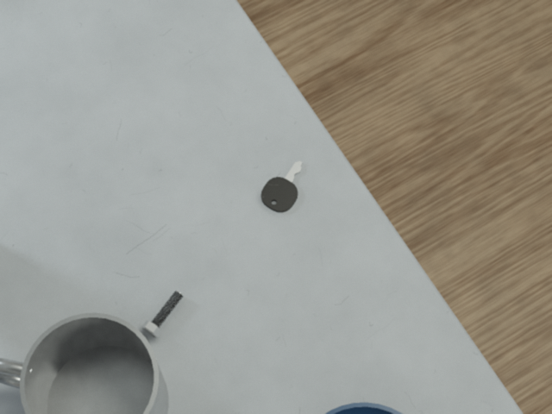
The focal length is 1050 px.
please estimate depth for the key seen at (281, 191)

31.2 inches.

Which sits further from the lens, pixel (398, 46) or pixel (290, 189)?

Pixel (398, 46).

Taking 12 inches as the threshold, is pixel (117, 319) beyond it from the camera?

Yes.

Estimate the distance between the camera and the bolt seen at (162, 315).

29.5 inches.

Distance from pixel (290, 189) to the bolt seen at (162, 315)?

5.4 inches.

